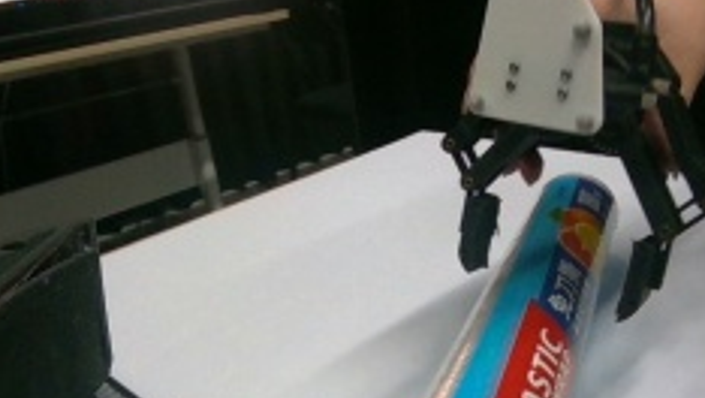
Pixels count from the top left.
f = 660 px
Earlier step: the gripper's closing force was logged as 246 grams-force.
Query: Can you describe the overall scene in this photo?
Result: A black jointed gripper with a pale plate on it is held above a white tabletop, with its fingers on either side of a roll in colorful packaging. A dark object sits at the left edge, and the background is mostly dark with a pale bar and a post. Part of a person's skin shows behind the gripper.
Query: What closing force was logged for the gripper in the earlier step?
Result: The logged closing force was 246 grams-force.
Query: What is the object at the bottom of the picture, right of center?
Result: A roll of plastic wrap
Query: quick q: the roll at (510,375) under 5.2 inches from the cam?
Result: no
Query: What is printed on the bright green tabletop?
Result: The tabletop is not green but white, and no printing is visible on it.
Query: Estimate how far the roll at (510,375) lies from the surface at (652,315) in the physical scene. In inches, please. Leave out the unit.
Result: 7.0
